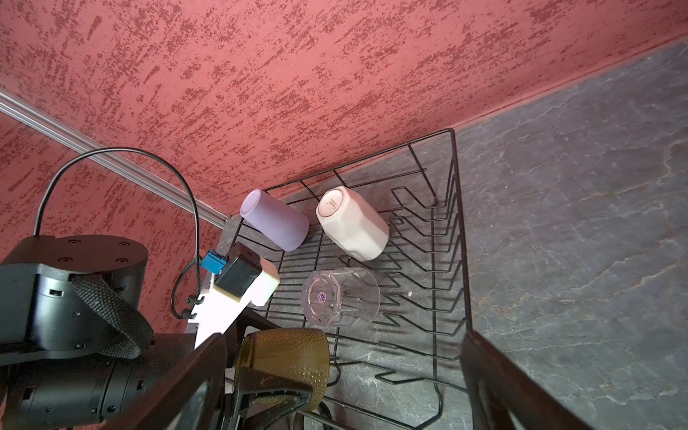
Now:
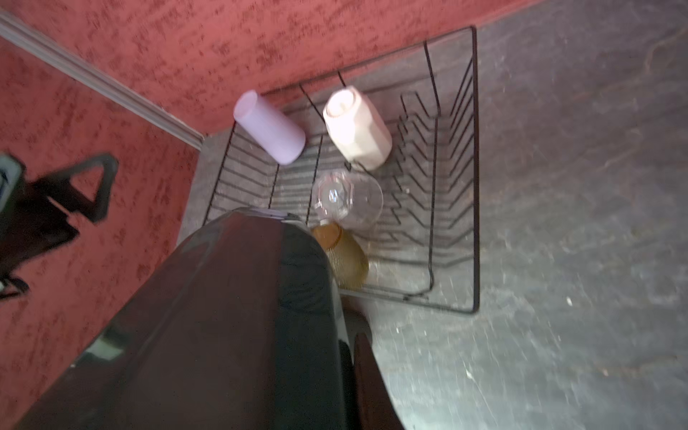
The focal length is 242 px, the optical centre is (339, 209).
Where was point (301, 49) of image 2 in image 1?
[309, 147]
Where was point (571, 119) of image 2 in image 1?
[587, 222]
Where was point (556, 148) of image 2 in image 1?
[575, 255]
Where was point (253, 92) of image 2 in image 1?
[257, 191]
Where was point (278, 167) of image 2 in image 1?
[284, 253]
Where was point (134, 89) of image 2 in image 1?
[171, 181]
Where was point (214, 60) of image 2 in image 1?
[235, 159]
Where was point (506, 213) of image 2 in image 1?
[524, 333]
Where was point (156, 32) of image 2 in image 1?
[189, 141]
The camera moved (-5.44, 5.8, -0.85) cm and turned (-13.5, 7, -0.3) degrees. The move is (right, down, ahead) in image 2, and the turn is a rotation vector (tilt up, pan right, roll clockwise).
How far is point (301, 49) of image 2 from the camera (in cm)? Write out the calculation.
Match in image 1: (309, 147)
Lens distortion: small, but non-square pixels can throw off triangulation
Estimated depth ≈ 52.4 cm
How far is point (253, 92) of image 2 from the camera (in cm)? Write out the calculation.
Match in image 1: (257, 191)
Lens distortion: small, but non-square pixels can throw off triangulation
Estimated depth ≈ 43.8 cm
